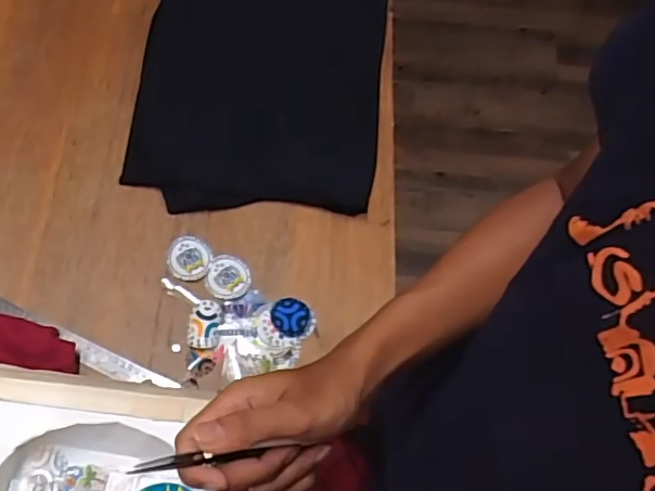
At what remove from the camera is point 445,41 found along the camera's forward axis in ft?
6.750

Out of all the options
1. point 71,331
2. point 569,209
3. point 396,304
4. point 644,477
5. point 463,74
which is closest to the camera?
point 644,477

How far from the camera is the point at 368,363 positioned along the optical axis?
1.333 feet

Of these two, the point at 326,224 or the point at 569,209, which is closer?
the point at 569,209

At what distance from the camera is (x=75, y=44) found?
3.002 feet

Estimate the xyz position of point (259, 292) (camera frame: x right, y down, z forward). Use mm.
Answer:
(-92, 62, 788)

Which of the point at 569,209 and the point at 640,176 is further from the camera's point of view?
the point at 569,209

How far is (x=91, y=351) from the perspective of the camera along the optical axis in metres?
0.716

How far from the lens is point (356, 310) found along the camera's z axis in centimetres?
79.7

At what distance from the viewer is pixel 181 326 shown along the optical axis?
74.8cm

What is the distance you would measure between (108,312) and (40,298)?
0.092 metres

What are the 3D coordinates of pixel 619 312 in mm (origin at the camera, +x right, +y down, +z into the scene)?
(144, 35, 334)

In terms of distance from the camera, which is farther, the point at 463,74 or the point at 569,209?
the point at 463,74

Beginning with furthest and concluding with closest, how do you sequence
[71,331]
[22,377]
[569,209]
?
[71,331], [22,377], [569,209]

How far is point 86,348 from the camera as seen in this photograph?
28.19 inches

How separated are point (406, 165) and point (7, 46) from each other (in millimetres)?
1218

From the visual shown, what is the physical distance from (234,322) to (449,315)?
1.233 feet

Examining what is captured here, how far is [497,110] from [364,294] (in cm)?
140.6

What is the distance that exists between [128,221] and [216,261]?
5.37 inches

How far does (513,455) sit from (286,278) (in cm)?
47.0

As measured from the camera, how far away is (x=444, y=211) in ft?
6.106

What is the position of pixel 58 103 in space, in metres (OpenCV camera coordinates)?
(-0.395, -0.208, 0.844)

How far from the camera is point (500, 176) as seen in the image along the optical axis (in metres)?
1.913
